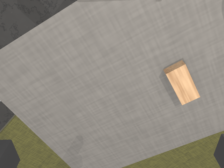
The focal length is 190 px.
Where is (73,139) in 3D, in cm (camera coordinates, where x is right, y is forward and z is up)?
(-8.1, 38.7, -11.6)

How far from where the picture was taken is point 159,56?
29.8cm

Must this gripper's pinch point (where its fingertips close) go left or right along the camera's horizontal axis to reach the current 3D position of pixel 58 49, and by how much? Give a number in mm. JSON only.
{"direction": "left", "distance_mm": 86}

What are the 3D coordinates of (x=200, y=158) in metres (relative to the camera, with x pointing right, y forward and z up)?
(0.204, 0.424, -0.169)

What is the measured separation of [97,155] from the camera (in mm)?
413

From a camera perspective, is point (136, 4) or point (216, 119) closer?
point (136, 4)

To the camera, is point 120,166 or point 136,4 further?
point 120,166

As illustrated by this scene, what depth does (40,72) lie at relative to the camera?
0.31 metres

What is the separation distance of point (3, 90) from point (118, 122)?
21.6cm

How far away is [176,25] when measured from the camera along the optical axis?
0.27 m

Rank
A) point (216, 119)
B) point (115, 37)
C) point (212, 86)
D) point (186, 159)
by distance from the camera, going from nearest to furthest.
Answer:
1. point (115, 37)
2. point (212, 86)
3. point (216, 119)
4. point (186, 159)

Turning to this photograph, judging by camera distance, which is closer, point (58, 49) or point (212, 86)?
point (58, 49)

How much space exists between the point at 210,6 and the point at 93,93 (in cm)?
22.4

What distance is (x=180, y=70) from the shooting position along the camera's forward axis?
29.1 centimetres

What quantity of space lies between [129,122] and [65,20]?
21.9 cm

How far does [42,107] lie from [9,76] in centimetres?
7.9

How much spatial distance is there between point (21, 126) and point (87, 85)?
6.51 inches

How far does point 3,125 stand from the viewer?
136.2 cm

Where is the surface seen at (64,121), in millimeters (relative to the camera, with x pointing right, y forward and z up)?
(-92, 362, -73)

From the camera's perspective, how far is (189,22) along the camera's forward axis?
0.27 metres

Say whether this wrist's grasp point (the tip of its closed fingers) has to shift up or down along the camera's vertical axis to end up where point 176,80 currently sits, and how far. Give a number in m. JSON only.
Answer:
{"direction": "up", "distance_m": 0.040}

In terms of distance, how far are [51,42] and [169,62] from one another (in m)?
0.19

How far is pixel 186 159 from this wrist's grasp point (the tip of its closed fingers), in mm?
395

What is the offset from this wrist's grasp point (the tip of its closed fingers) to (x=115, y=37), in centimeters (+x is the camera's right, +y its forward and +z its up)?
(0.3, 18.5, 10.4)

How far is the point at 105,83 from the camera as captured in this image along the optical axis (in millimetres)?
321

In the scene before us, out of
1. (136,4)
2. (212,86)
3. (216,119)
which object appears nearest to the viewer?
(136,4)

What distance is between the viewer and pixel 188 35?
28.2 cm
